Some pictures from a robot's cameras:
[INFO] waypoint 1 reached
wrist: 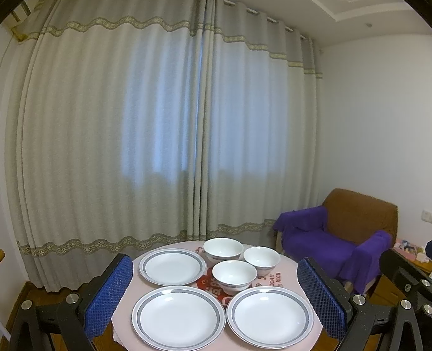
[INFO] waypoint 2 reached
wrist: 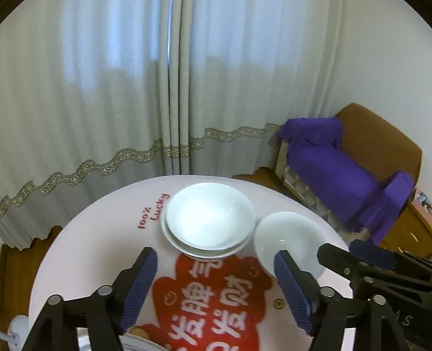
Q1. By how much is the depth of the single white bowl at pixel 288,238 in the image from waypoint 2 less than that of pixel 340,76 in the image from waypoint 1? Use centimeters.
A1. 120 cm

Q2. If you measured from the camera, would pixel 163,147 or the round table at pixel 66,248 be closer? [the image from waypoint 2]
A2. The round table at pixel 66,248

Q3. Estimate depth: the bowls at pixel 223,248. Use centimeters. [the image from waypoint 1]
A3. 57 cm

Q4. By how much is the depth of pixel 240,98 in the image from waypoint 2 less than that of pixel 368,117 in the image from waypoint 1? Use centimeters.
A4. 17 cm

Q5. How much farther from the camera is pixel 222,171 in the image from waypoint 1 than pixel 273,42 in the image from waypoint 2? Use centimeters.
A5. 46 cm

